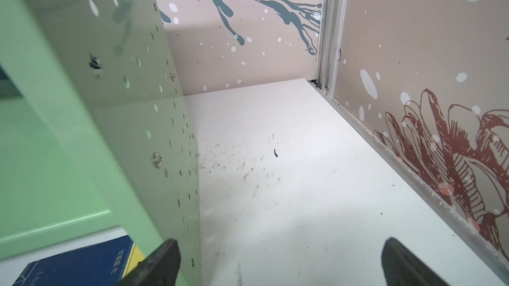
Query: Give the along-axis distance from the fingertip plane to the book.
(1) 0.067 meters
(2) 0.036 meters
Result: 2
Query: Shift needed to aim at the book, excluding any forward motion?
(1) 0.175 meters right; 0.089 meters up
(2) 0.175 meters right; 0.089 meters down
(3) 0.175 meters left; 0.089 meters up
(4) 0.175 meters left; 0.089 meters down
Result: 4
